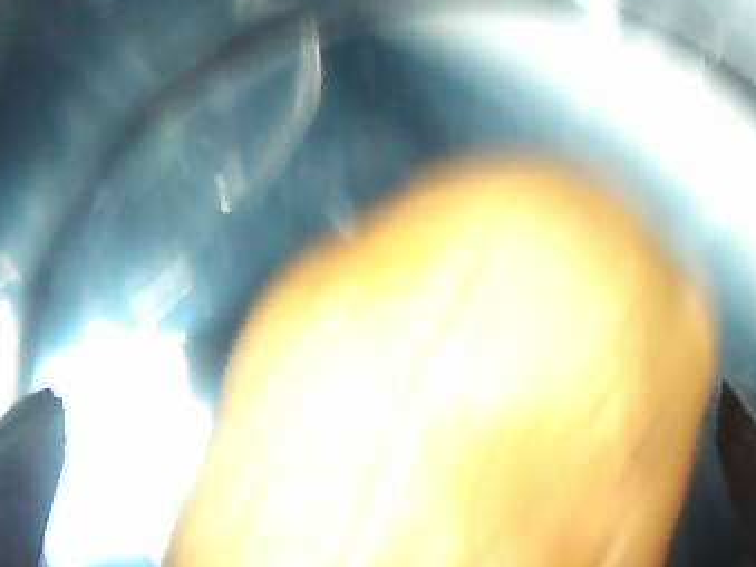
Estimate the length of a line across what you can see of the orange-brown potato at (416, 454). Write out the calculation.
Physical span ≈ 4.1 cm
Edge pixels: (219, 407), (676, 518)
Span in the image = √((676 − 219)² + (518 − 407)²) = 470 px
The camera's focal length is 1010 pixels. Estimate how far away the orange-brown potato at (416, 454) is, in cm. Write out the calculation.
Depth = focal length × physical span ÷ span in the image = 1010 × 4.1 ÷ 470 = 8.8 cm
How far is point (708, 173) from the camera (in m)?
0.155
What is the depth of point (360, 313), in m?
0.089
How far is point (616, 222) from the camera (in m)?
0.091
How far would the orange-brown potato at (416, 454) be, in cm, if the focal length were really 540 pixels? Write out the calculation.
Depth = focal length × physical span ÷ span in the image = 540 × 4.1 ÷ 470 = 4.7 cm
